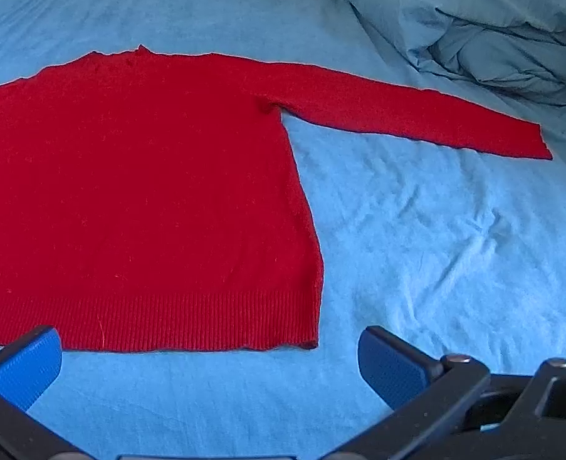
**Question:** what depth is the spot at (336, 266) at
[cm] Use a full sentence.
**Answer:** From where the picture was taken, the spot at (336, 266) is about 44.1 cm away.

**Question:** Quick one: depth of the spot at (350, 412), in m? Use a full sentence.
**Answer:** The z-distance from the camera to the spot at (350, 412) is 0.332 m.

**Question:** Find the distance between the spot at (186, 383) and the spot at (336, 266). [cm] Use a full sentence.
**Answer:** In the real scene, the spot at (186, 383) and the spot at (336, 266) are separated by 18.1 cm, point to point.

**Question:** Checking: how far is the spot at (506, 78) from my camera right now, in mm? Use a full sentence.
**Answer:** The distance between the lens and the spot at (506, 78) is 723 mm.

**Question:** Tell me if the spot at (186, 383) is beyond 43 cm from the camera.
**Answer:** No.

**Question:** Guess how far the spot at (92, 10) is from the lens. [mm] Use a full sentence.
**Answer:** The spot at (92, 10) lies at roughly 992 mm from the camera.

